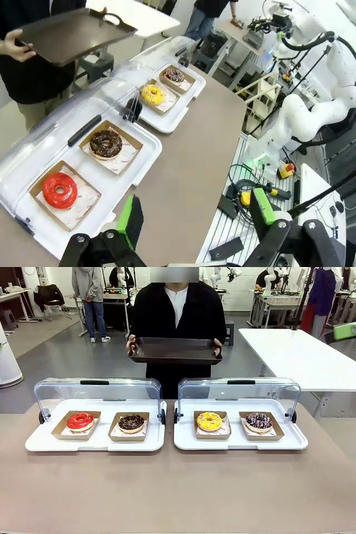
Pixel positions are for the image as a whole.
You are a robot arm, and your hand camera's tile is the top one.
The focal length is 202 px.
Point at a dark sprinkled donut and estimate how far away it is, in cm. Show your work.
Pixel: (173, 75)
Opposite edges: (165, 69), (183, 81)
Apparent size = √((183 - 165)² + (81 - 69)²) = 22 px
True size ≈ 9.3 cm
Distance from the camera = focal length · true size / apparent size = 202 · 9.3 / 22 = 85.4 cm
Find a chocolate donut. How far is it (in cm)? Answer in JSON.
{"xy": [106, 143], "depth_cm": 55.1}
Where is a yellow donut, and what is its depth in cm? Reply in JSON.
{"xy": [153, 94], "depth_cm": 75.0}
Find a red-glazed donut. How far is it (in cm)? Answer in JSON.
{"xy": [59, 190], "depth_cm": 42.9}
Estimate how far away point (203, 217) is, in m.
0.57
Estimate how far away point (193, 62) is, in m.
2.47
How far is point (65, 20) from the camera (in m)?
0.55
